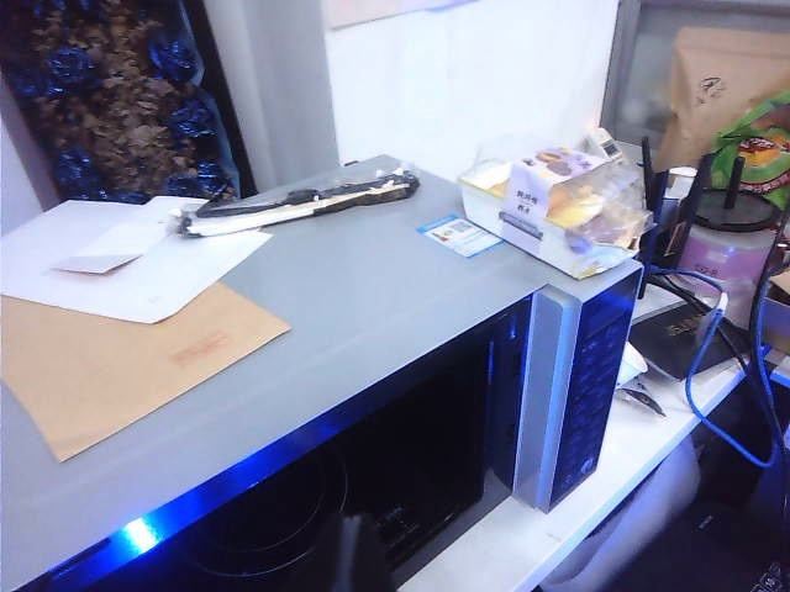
fingertip plane to the brown envelope seen at (x=111, y=364) = 21 cm.
the small blue card seen at (x=461, y=234) sideways distance from gripper = Right: 5 cm.
fingertip plane to the small blue card seen at (x=461, y=234) = 37 cm.
